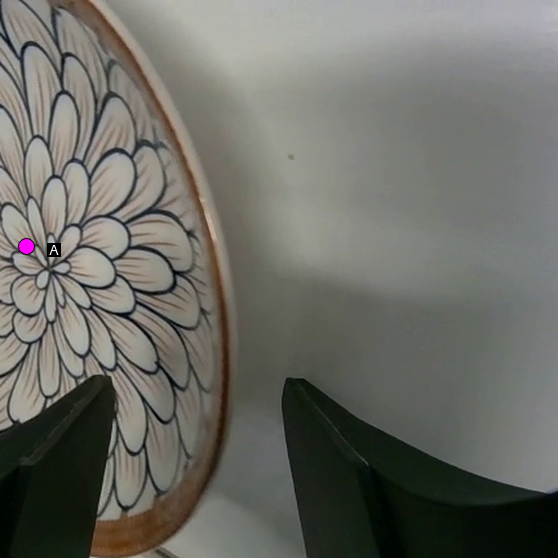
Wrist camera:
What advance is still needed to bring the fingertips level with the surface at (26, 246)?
6.6 cm.
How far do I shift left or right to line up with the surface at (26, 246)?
Left: 6.4 cm.
